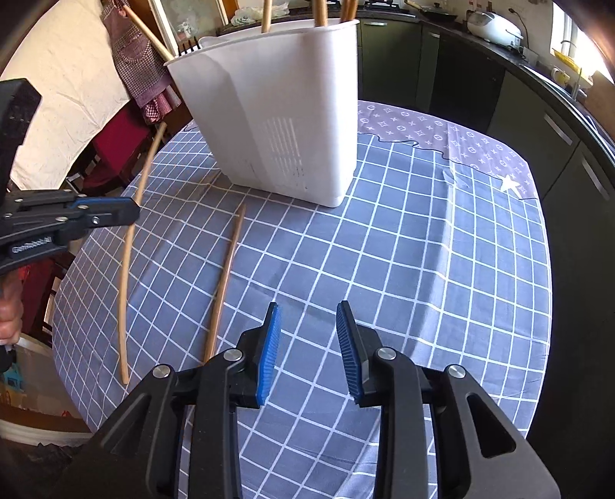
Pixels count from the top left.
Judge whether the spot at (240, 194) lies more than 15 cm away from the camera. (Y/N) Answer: Y.
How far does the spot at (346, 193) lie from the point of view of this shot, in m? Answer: Around 0.223 m.
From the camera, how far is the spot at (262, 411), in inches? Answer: 5.6 in.
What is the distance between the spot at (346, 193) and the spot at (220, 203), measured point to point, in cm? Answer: I'd say 13.3 cm.
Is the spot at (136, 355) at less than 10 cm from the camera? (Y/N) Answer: N.
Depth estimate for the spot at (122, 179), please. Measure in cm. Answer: About 94.7 cm.
